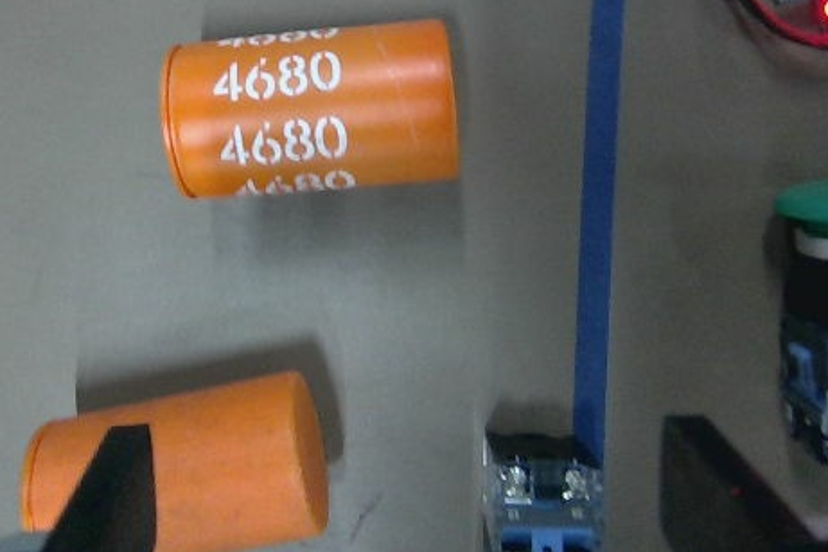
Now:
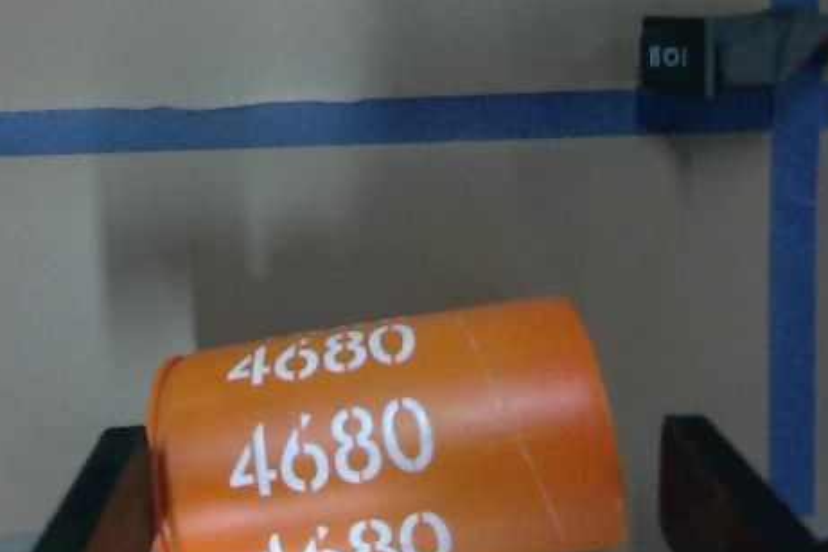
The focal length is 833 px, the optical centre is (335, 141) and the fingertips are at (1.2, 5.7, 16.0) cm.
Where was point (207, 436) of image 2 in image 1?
[200, 79]
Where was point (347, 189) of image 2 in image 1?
out of view
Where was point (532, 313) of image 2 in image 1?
[417, 26]
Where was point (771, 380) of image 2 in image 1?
[587, 114]
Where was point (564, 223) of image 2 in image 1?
out of view
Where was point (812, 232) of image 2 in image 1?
[622, 12]
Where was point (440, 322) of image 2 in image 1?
[357, 24]
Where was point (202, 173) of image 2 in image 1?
out of view
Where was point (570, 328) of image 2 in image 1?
[439, 33]
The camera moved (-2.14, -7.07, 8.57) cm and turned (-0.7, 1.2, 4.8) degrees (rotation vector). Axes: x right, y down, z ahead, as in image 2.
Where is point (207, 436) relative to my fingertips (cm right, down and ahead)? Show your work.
Same point in image 1: (200, 79)
Lens distortion: small
Corrected for the turn = (200, 79) rotated by (0.7, -1.2, -4.8) degrees = (177, 81)
Disparity in y = 81 - 436 = -355 px
Pixels from centre = 81 - 141 = -60 px
Depth = (focal length * move down - pixels from centre * move ahead) / disparity = (833 * (-7.07) - (-60) * 8.57) / (-355) = (-5889.31 - (-514.2)) / (-355) = -5375.11 / (-355) = 15.1 cm
Right of the camera = (x - centre x) * depth / focal length = (207 - 335) * 15.1 / 833 = -2.3 cm
Down from the camera = (y - centre y) * depth / focal length = (436 - 141) * 15.1 / 833 = 5.3 cm
Offset = (right, down, depth) - fingertips = (-2.3, 5.3, 15.1) - (1.2, 5.7, 16.0) = (-3.5, -0.4, -0.9) cm
Between the fingers? maybe
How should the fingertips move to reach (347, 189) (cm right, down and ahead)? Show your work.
Same point in image 1: out of view, so can't triangulate
Depth by eye ~ 18.3 cm
Right of the camera = (x - centre x) * depth / focal length = (347 - 335) * 18.3 / 833 = 0.3 cm
Down from the camera = (y - centre y) * depth / focal length = (189 - 141) * 18.3 / 833 = 1.1 cm
Offset = (right, down, depth) - fingertips = (0.3, 1.1, 18.3) - (1.2, 5.7, 16.0) = (-0.9, -4.6, 2.3) cm
Between the fingers? no
